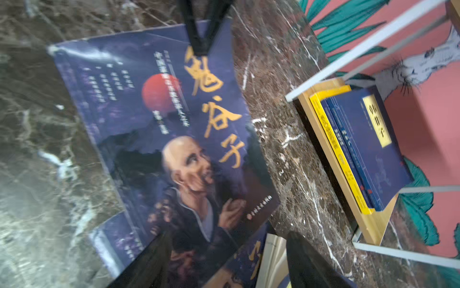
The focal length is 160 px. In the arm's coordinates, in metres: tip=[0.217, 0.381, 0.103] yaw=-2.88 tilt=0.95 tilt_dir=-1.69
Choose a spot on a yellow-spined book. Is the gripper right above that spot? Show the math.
Yellow-spined book: at (333, 147)
Going straight down, the gripper lands at: (194, 234)
Offset right in the picture ≈ 0.234 m
Offset up in the picture ≈ 0.117 m
Picture right, in the arm's axes = (cos(yaw), sin(yaw)) = (cos(-2.88), sin(-2.88)) = (-0.966, -0.259)
Picture up, in the arm's axes = (-sin(yaw), cos(yaw)) = (0.259, -0.966)
Move = offset right · picture right + offset up · picture up = 0.234 · (-0.966, -0.259) + 0.117 · (0.259, -0.966) = (-0.196, -0.174) m
Goal = tip + move = (0.217, 0.381) + (-0.196, -0.174) = (0.021, 0.207) m
Distance to move = √((-0.196)² + (-0.174)²) = 0.262 m
Lined up (within 0.02 m)? 0.262 ≥ 0.02, so no
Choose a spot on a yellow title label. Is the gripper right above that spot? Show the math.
Yellow title label: at (377, 121)
Going straight down, the gripper lands at: (194, 234)
Offset right in the picture ≈ 0.323 m
Offset up in the picture ≈ 0.168 m
Picture right, in the arm's axes = (cos(yaw), sin(yaw)) = (cos(-2.88), sin(-2.88)) = (-0.966, -0.259)
Picture up, in the arm's axes = (-sin(yaw), cos(yaw)) = (0.259, -0.966)
Move = offset right · picture right + offset up · picture up = 0.323 · (-0.966, -0.259) + 0.168 · (0.259, -0.966) = (-0.269, -0.246) m
Goal = tip + move = (0.217, 0.381) + (-0.269, -0.246) = (-0.052, 0.135) m
Distance to move = √((-0.269)² + (-0.246)²) = 0.365 m
Lined up (within 0.02 m)? 0.365 ≥ 0.02, so no
